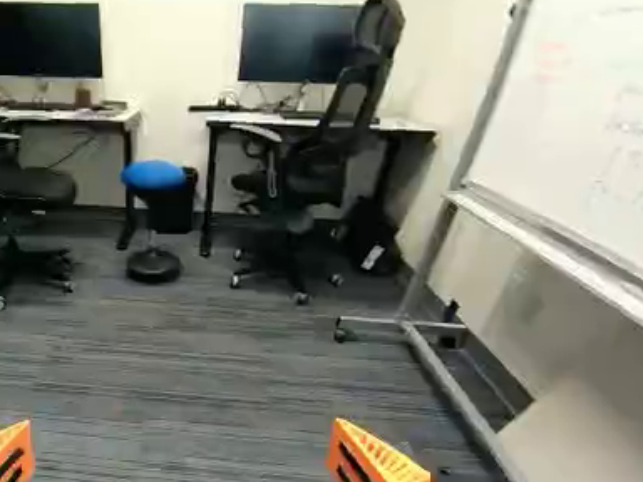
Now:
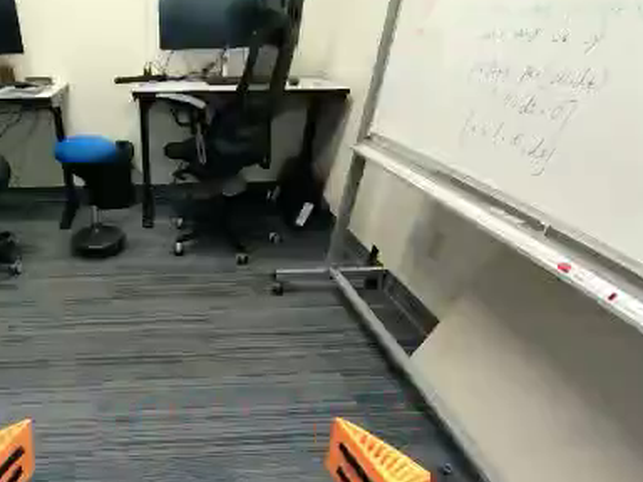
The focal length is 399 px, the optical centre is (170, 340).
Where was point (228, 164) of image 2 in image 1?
[297, 200]
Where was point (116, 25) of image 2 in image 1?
[195, 55]
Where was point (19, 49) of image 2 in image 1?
[98, 73]
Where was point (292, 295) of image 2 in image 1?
[356, 345]
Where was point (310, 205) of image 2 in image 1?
[380, 248]
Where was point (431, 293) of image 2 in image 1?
[523, 363]
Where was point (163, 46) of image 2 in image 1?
[241, 77]
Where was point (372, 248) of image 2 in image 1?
[451, 302]
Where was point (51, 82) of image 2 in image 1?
[125, 107]
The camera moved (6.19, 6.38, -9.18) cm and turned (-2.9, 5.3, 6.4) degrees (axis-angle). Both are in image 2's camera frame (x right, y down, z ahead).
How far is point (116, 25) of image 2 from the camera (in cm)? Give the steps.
Match in image 1: (195, 55)
Lens distortion: small
Corrected for the turn = (195, 55) rotated by (2.9, -5.3, -6.4) degrees = (124, 24)
Disparity in x = 124 - 116 = 8 px, too small to triangulate
Depth by eye: about 246.9 cm
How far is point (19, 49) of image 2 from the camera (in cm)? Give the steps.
Match in image 1: (98, 73)
Lens distortion: small
Corrected for the turn = (98, 73) rotated by (2.9, -5.3, -6.4) degrees = (23, 48)
Disparity in x = 23 - 19 = 4 px, too small to triangulate
Depth by eye: about 236.5 cm
